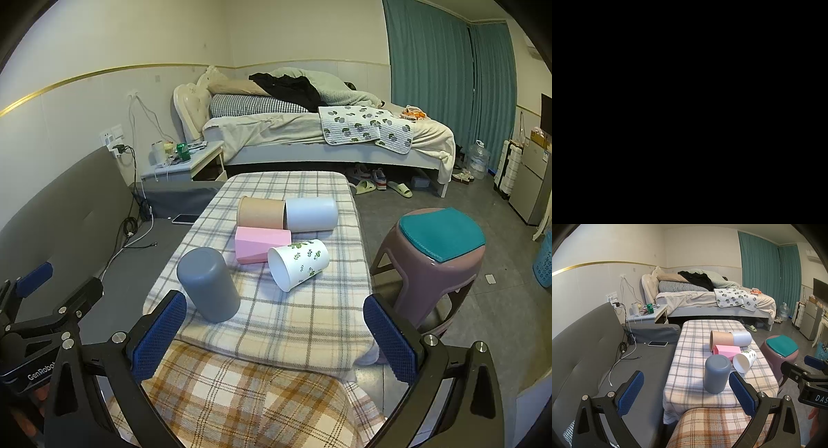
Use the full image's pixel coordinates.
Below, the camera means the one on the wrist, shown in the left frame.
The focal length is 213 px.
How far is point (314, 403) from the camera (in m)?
0.19
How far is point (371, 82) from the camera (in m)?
2.08
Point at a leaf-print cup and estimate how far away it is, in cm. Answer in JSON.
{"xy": [297, 264], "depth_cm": 30.3}
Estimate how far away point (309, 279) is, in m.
0.35
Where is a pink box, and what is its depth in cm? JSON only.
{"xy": [260, 242], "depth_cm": 35.4}
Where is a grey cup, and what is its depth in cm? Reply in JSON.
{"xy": [207, 284], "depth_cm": 25.2}
